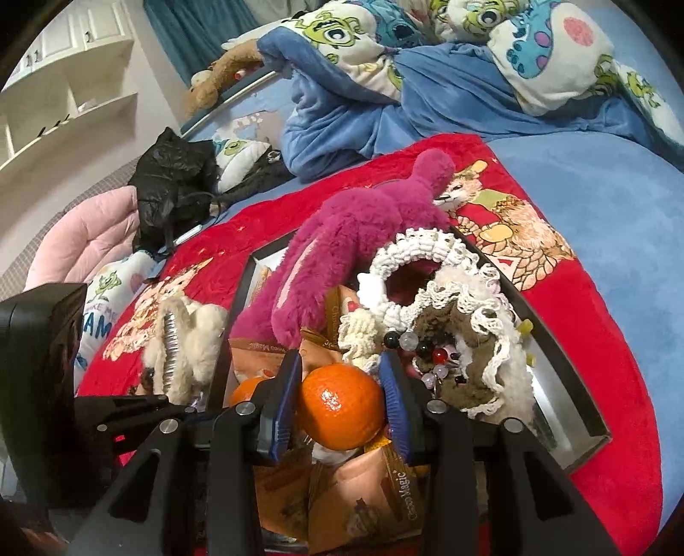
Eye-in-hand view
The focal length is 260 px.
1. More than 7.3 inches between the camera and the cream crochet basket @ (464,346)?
Nope.
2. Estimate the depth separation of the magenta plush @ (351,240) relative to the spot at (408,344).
Roughly 1.0 inches.
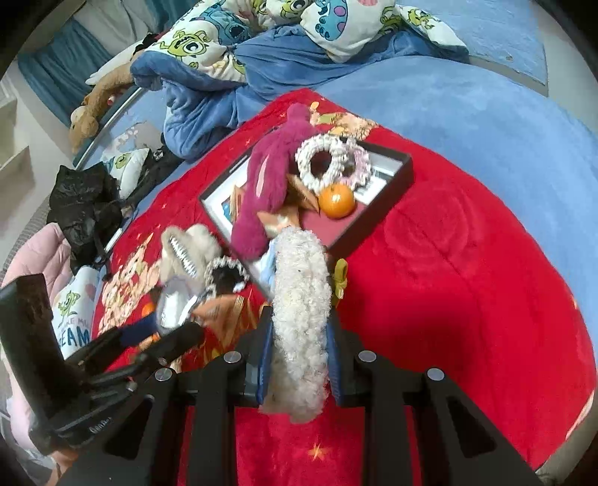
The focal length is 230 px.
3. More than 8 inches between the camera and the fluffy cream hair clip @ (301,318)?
Nope.
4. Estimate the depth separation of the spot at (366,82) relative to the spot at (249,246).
Roughly 7.9 inches.
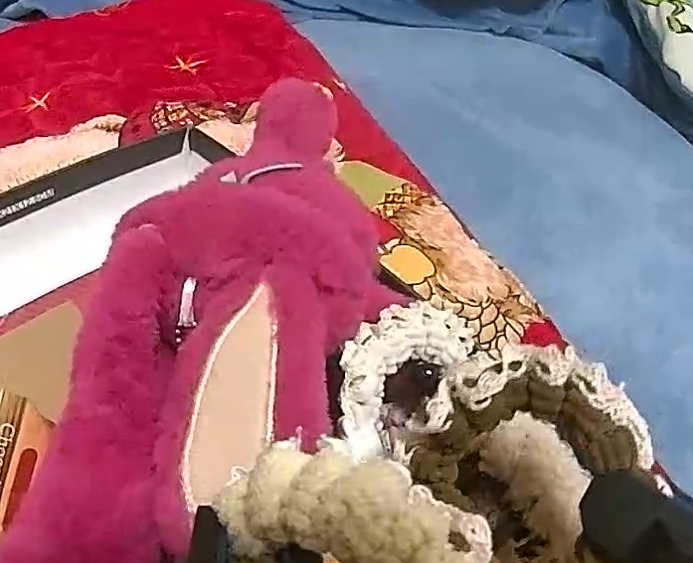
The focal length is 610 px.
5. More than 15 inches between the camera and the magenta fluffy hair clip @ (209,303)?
Nope.
